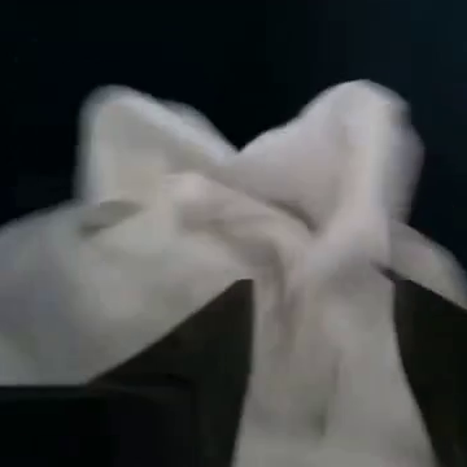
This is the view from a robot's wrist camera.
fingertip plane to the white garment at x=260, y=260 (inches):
1.4
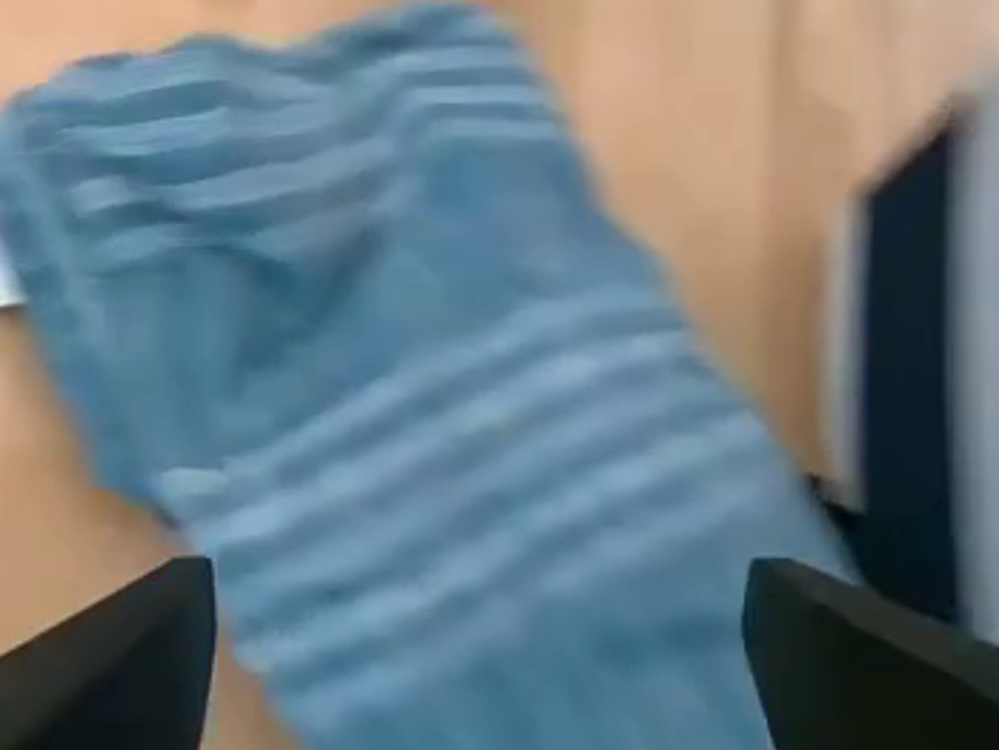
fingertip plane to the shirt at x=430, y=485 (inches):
6.6
